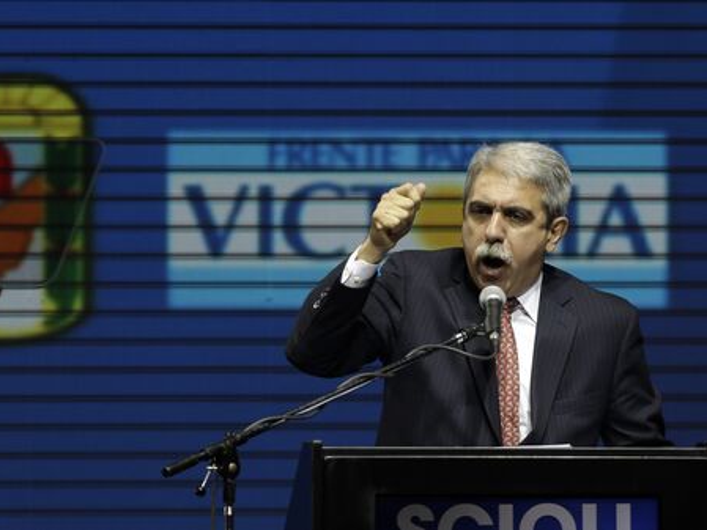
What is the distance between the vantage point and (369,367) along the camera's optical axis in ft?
59.7

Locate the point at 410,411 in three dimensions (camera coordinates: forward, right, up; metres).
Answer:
(10.30, 0.16, -0.41)

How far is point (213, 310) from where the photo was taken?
1828 cm

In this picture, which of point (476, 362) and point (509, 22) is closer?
point (476, 362)

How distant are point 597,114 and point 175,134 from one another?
2.09 m

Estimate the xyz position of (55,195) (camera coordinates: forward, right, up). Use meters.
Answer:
(18.41, -1.47, 0.34)

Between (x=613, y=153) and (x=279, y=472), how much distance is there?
2289 millimetres

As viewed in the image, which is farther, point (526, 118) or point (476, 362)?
point (526, 118)

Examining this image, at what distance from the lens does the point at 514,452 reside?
835cm

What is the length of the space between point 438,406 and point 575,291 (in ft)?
2.62

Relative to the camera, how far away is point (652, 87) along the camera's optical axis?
18.5 metres

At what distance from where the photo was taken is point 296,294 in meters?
18.2

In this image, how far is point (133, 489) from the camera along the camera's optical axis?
18.2 meters

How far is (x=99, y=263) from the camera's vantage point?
60.2ft

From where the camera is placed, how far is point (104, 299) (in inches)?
721

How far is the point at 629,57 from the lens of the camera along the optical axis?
60.9ft

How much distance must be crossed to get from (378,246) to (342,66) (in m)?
8.89

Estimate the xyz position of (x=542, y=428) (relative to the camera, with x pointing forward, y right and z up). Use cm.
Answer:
(1018, 52, -45)

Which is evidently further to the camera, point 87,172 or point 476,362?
point 87,172

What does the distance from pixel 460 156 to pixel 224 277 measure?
1306 mm

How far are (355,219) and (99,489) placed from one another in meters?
1.83
